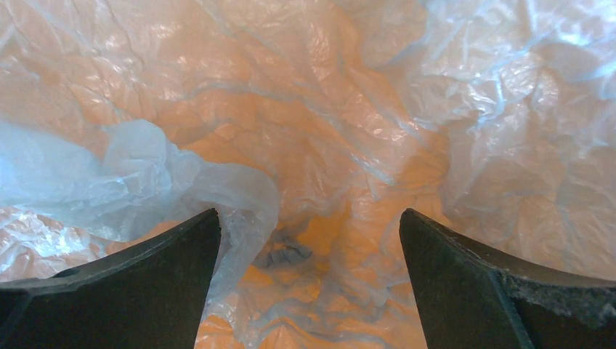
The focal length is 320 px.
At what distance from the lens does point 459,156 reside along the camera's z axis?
0.15 m

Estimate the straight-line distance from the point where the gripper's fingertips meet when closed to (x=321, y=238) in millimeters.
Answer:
17

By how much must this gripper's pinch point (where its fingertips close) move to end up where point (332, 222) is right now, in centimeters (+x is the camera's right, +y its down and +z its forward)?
(1.1, 0.4, 0.7)

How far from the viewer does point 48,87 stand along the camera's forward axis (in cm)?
14.6

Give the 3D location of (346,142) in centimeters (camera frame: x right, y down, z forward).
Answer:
(1.7, -1.7, 14.9)

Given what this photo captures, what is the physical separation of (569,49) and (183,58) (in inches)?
6.97

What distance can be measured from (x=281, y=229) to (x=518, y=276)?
109 millimetres

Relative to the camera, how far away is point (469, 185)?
150 mm

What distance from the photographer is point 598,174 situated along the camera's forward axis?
0.14 metres

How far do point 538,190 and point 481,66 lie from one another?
6.7 cm

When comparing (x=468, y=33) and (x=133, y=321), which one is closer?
(x=133, y=321)

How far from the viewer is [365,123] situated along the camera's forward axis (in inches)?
5.82

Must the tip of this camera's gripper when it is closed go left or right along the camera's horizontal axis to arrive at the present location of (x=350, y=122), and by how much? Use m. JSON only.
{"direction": "right", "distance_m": 0.019}

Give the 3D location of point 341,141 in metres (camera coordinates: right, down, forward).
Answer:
(0.015, -0.017, 0.150)

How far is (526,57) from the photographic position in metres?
0.14

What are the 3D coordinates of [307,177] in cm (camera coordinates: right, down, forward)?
(-0.2, -0.1, 15.4)

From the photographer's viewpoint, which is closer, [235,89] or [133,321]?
[133,321]

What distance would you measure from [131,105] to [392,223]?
13.7 cm

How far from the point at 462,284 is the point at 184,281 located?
3.50 inches

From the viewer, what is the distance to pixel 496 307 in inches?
2.81

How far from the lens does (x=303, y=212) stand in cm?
15.7

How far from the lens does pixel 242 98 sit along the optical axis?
148 millimetres

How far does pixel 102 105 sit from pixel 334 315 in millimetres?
154

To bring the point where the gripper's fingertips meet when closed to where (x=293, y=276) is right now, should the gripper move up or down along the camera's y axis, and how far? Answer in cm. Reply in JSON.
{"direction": "down", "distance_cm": 3.3}

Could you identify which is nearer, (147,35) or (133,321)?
(133,321)
